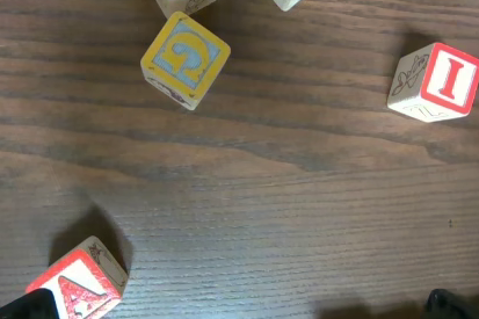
For the cube @ x=86, y=277 to switch to the other side of the gripper, must it move left or right in the camera's view?
A: right B: left
A: right
Scrolling through this picture from its upper end, which of the block @ x=186, y=56 or the cube @ x=86, y=277 do you come across first?
A: the block B: the cube
A: the block
In image coordinates where x increases rightward, what sign, positive or negative, does the horizontal displacement from the block @ x=186, y=56 to the cube @ x=86, y=277 have?
A: negative B: positive
A: negative
Suppose the photo is turned upside down. Does the block @ x=186, y=56 end up nearer the top than the cube @ x=86, y=277?
A: no B: yes
A: no
